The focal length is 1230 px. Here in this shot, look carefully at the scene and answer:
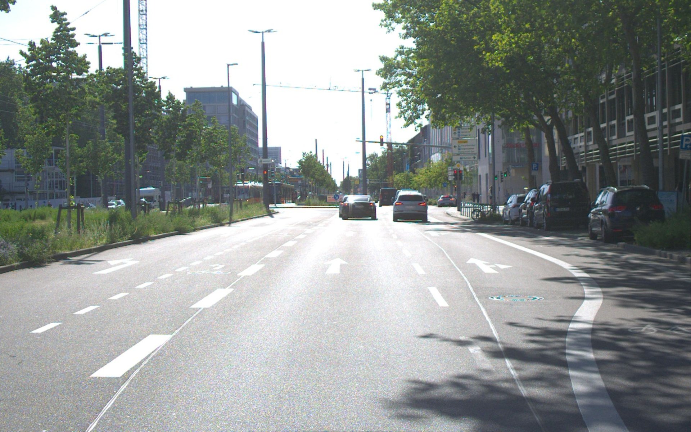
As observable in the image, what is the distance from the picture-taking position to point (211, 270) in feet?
75.5

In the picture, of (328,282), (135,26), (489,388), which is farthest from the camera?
(135,26)

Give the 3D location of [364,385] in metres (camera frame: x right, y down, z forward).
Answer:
(0.17, 1.35, 9.60)

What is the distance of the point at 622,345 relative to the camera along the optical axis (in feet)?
40.3

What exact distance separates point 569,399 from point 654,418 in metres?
0.88

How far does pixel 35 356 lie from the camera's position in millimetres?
11375

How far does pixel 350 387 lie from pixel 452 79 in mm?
51429

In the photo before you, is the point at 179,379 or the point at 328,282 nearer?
the point at 179,379

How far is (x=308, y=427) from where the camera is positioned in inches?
316

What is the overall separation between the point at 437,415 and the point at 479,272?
45.4 ft

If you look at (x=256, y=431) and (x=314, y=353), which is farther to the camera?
(x=314, y=353)

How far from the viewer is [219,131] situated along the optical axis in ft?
206

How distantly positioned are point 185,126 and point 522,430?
1812 inches

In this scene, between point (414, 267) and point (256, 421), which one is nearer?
point (256, 421)

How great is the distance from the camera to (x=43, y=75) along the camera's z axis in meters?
32.2

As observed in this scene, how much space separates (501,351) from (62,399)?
4476mm

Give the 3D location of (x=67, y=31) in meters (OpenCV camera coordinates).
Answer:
(-7.24, -4.70, 32.33)

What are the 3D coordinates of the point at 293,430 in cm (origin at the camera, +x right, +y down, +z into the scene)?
(-32, 139, 790)

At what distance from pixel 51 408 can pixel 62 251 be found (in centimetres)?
1852

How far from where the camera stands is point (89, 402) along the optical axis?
890 cm

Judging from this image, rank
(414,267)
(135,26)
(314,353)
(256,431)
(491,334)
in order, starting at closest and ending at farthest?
(256,431) → (314,353) → (491,334) → (414,267) → (135,26)

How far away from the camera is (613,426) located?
807 centimetres

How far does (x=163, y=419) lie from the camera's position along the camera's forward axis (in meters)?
8.30
